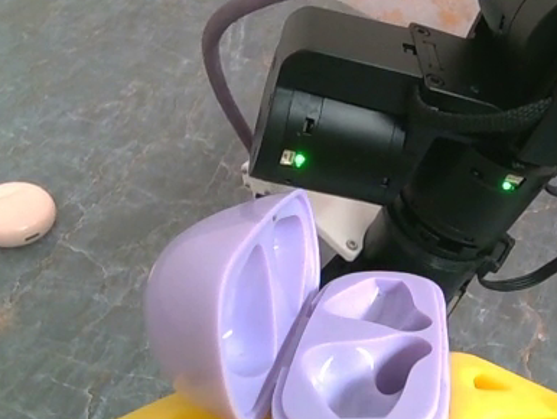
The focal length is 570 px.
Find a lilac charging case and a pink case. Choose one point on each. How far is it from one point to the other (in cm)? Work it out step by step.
Lilac charging case: pixel (362, 383), depth ≈ 7.5 cm
Pink case: pixel (13, 213), depth ≈ 36.6 cm
Difference across the image ≈ 22.4 cm
Depth difference = 36.6 - 7.5 = 29.1 cm
Distance = √(difference across the image² + depth difference²) = √(22.4² + 29.1²) = 36.7 cm
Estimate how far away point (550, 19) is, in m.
0.177
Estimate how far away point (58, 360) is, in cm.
32.4
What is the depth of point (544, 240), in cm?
50.3
